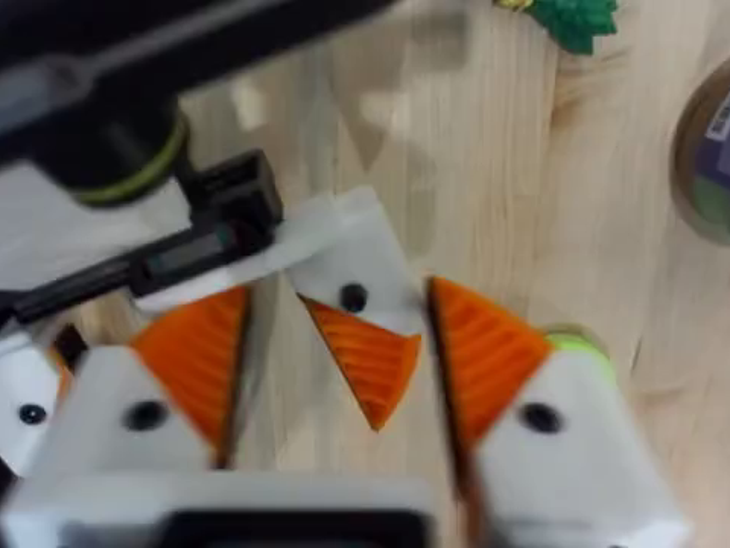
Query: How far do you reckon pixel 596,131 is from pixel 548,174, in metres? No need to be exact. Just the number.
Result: 0.04
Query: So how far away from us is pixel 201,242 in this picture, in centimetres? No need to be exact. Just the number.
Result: 18
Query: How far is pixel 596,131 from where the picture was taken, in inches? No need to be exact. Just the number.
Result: 15
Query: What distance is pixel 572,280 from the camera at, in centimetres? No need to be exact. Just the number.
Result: 41
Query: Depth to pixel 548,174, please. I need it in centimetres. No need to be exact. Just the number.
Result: 38
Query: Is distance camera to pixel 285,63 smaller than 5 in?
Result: No
